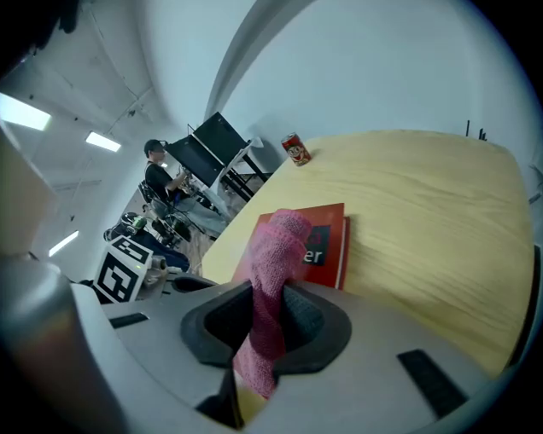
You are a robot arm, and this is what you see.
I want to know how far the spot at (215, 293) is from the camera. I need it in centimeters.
7.1cm

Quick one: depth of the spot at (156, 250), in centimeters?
165.8cm

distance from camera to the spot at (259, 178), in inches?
100.7in

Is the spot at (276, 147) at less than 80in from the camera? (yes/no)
yes

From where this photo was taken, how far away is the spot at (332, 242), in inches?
5.6in

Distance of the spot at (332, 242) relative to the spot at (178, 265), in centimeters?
266.0cm

